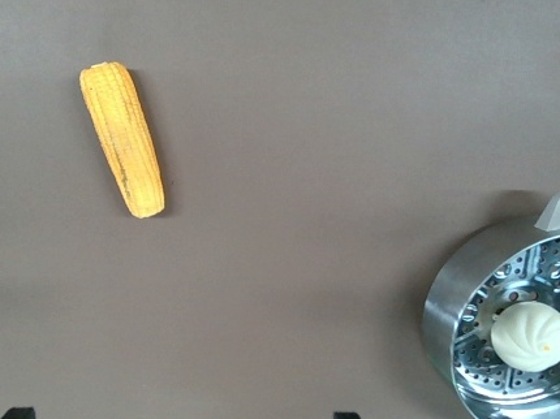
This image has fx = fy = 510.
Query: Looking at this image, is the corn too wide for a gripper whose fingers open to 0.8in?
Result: yes
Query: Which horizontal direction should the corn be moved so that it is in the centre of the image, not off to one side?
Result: right
